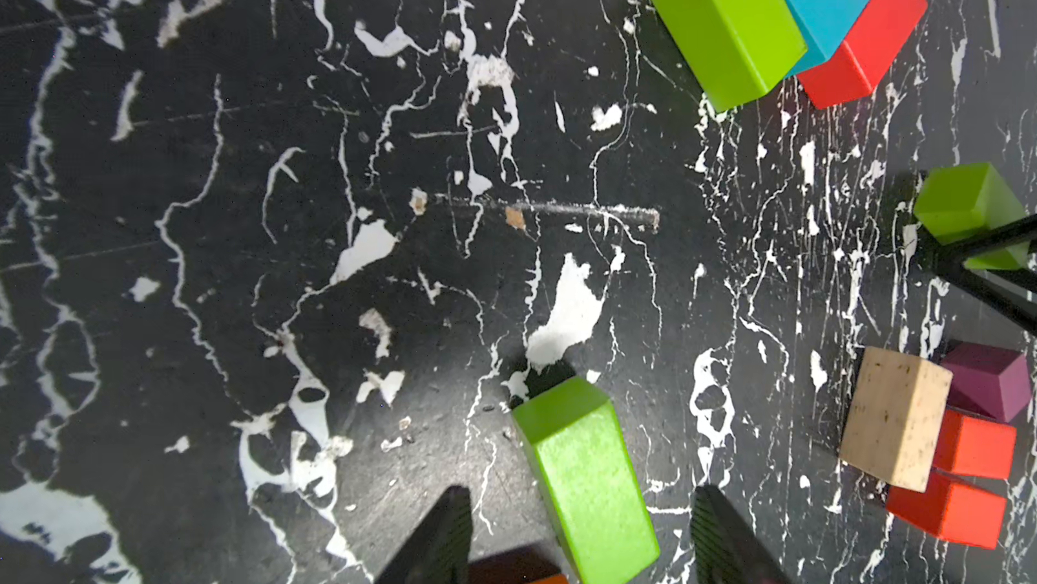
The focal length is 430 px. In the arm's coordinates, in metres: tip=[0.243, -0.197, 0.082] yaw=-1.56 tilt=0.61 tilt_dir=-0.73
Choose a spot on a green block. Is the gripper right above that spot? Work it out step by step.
Green block: at (570, 425)
Spot straight below the gripper: (514, 422)
Offset right in the image ≈ 0.014 m
Offset up in the image ≈ 0.002 m
Image right, in the arm's axes = (cos(yaw), sin(yaw)) = (cos(-1.56), sin(-1.56)) = (0.011, -1.000)
Image up, in the arm's axes = (-sin(yaw), cos(yaw)) = (1.000, 0.011)
Move = offset right × image right + offset up × image up = 0.014 × (0.011, -1.000) + 0.002 × (1.000, 0.011) = (0.002, -0.014) m
New position = tip + move = (0.243, -0.197) + (0.002, -0.014) = (0.245, -0.211) m
Distance to move = √(0.002² + (-0.014)²) = 0.014 m
Lined up (within 0.02 m)? 0.014 < 0.02, so yes
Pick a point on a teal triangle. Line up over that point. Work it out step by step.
Teal triangle: at (824, 7)
Spot straight below the gripper: (514, 422)
Offset right in the image ≈ 0.123 m
Offset up in the image ≈ 0.144 m
Image right, in the arm's axes = (cos(yaw), sin(yaw)) = (cos(-1.56), sin(-1.56)) = (0.011, -1.000)
Image up, in the arm's axes = (-sin(yaw), cos(yaw)) = (1.000, 0.011)
Move = offset right × image right + offset up × image up = 0.123 × (0.011, -1.000) + 0.144 × (1.000, 0.011) = (0.145, -0.121) m
New position = tip + move = (0.243, -0.197) + (0.145, -0.121) = (0.388, -0.318) m
Distance to move = √(0.145² + (-0.121)²) = 0.189 m
Lined up already (within 0.02 m)? 0.189 ≥ 0.02, so no
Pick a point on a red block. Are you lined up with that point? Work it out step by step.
Red block: at (850, 74)
Spot straight below the gripper: (514, 422)
Offset right in the image ≈ 0.145 m
Offset up in the image ≈ 0.124 m
Image right, in the arm's axes = (cos(yaw), sin(yaw)) = (cos(-1.56), sin(-1.56)) = (0.011, -1.000)
Image up, in the arm's axes = (-sin(yaw), cos(yaw)) = (1.000, 0.011)
Move = offset right × image right + offset up × image up = 0.145 × (0.011, -1.000) + 0.124 × (1.000, 0.011) = (0.126, -0.144) m
New position = tip + move = (0.243, -0.197) + (0.126, -0.144) = (0.369, -0.341) m
Distance to move = √(0.126² + (-0.144)²) = 0.191 m
Lined up (within 0.02 m)? 0.191 ≥ 0.02, so no
